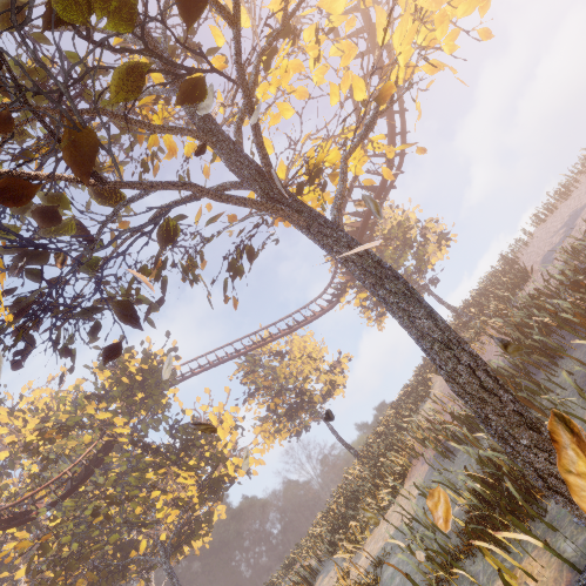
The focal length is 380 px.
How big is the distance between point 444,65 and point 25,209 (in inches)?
268

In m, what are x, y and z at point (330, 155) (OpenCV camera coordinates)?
(0.71, -2.73, 7.59)

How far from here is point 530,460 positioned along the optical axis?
4.02 meters

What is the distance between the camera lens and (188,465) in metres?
20.7

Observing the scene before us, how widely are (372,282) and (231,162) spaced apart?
2.37 meters

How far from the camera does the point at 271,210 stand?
4.54 metres

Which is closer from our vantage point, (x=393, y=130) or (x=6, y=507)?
(x=393, y=130)

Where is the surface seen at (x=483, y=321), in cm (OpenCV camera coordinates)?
(1164, 177, 2422)

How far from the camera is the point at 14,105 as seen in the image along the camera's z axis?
8.98ft

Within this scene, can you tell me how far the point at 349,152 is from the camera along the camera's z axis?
554 cm

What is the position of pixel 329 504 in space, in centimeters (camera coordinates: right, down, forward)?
(275, 1675, 2981)

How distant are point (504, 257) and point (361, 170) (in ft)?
89.4

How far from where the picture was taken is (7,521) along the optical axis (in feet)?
62.5

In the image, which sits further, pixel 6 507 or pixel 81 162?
pixel 6 507

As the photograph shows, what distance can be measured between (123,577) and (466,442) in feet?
81.0

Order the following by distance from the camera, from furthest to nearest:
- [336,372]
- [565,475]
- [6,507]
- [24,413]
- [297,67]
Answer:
[24,413]
[336,372]
[6,507]
[297,67]
[565,475]

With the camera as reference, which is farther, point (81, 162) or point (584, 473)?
point (81, 162)

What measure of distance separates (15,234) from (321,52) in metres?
7.61

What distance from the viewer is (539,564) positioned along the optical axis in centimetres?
576

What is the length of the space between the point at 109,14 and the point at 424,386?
28.6 m

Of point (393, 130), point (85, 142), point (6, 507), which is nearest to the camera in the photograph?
point (85, 142)

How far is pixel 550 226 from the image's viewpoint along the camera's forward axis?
29.1 meters

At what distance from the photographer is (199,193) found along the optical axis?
4030 millimetres
